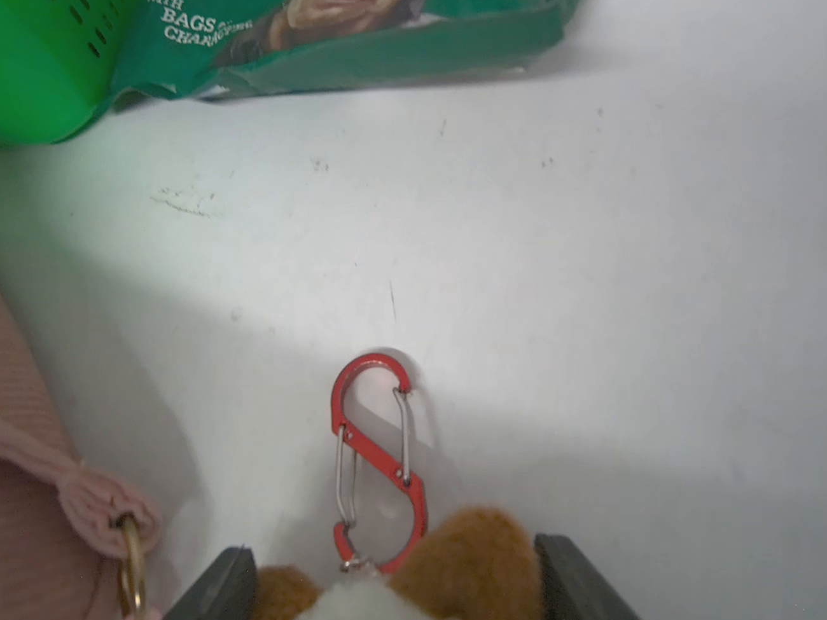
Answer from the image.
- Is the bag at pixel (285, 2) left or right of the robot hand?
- left
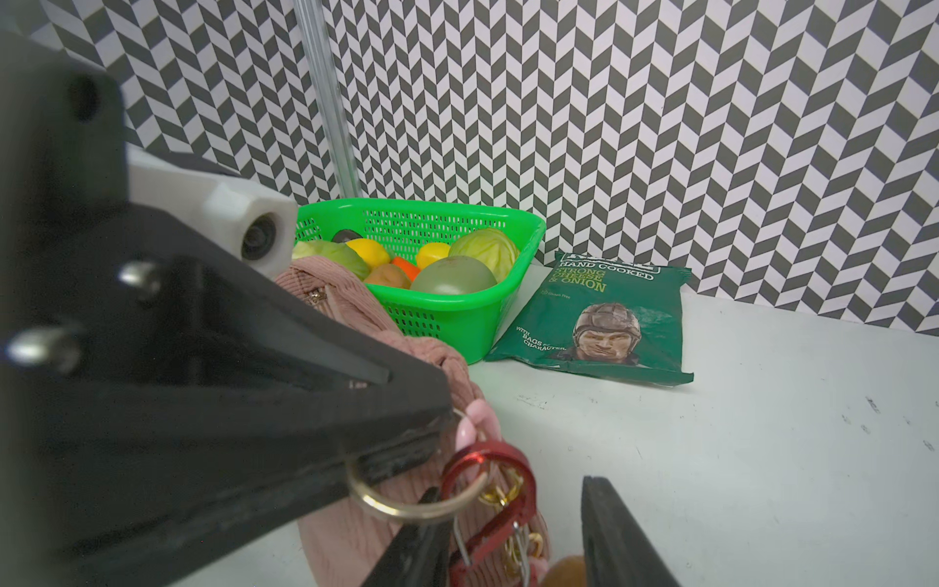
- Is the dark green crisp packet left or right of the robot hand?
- right
